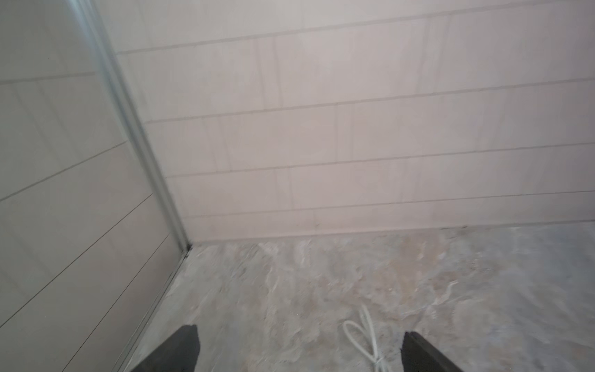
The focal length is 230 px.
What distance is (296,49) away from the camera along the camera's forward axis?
0.483 metres

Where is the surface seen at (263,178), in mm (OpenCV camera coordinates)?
(-90, -14, 613)

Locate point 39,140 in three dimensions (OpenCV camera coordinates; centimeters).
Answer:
(-40.3, -6.6, 37.3)

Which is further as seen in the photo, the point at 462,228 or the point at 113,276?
the point at 462,228

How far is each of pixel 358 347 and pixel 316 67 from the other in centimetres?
50.7

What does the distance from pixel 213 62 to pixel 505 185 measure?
75.7 centimetres

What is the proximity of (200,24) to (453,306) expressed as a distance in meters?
0.706

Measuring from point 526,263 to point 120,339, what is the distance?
0.898 metres

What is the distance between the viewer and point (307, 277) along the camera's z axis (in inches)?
20.89

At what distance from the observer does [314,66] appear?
49.6 cm

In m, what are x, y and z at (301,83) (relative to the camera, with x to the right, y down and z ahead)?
(0.009, -0.201, 0.510)

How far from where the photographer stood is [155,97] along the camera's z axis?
53.0 centimetres

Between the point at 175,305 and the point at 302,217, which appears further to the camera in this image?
the point at 302,217

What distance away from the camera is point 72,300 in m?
0.393

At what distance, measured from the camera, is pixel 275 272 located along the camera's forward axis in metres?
0.551

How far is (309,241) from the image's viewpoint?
63.3 centimetres

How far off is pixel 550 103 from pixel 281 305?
2.323 feet

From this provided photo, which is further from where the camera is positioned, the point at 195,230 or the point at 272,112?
the point at 195,230

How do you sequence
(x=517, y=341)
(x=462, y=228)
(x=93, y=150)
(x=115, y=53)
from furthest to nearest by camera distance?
(x=462, y=228) → (x=115, y=53) → (x=93, y=150) → (x=517, y=341)

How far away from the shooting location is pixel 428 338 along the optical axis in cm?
38.8

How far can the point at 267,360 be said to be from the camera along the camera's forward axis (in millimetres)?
386

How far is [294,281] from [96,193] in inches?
17.17

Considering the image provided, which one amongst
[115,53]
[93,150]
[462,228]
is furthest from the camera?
[462,228]
